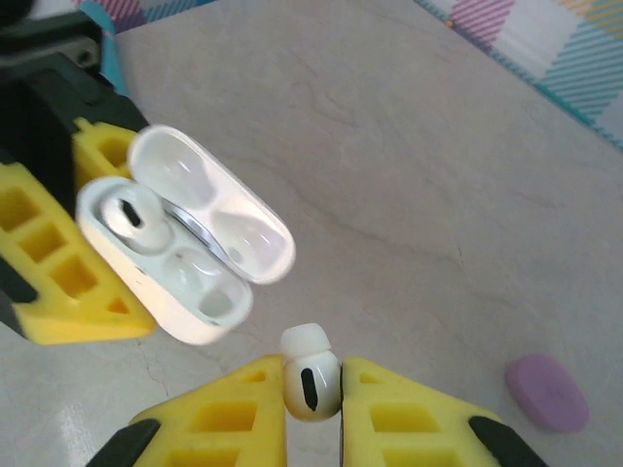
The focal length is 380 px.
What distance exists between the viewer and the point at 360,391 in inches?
2.83

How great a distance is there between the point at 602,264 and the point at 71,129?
0.452 metres

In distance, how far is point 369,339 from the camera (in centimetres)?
33.4

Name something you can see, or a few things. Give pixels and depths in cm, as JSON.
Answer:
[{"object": "purple case", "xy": [547, 392], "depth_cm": 29.1}]

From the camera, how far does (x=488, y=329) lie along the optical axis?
1.118 ft

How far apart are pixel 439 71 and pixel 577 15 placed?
0.160m

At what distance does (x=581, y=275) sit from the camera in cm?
36.9

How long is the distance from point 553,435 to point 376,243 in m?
0.212

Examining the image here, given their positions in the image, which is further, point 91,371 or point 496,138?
point 496,138

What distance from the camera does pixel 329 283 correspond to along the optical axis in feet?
1.176

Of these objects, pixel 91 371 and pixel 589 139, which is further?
pixel 589 139

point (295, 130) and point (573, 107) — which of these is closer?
point (295, 130)

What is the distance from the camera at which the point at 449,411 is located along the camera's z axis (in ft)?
0.213

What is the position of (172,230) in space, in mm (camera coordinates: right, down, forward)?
(-41, -1, 116)

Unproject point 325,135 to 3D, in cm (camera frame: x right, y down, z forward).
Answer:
(2.2, -11.7, 45.0)

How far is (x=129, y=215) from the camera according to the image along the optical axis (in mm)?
108

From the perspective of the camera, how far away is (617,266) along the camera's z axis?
376mm
